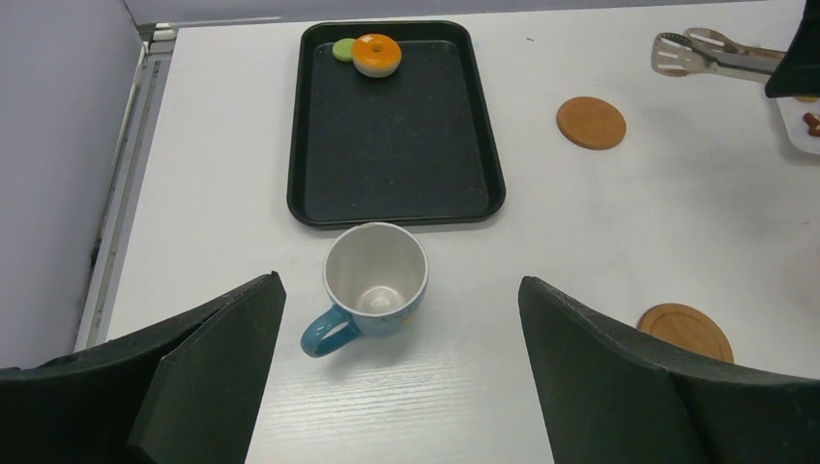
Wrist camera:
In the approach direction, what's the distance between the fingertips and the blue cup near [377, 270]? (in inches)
about 5.6 in
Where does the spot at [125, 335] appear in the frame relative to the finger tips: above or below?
below
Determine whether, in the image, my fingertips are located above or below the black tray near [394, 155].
below
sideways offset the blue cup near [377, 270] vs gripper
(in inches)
left: 1.3 in
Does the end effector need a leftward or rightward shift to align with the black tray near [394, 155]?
left
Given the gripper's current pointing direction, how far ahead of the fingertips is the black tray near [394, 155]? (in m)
about 0.319 m
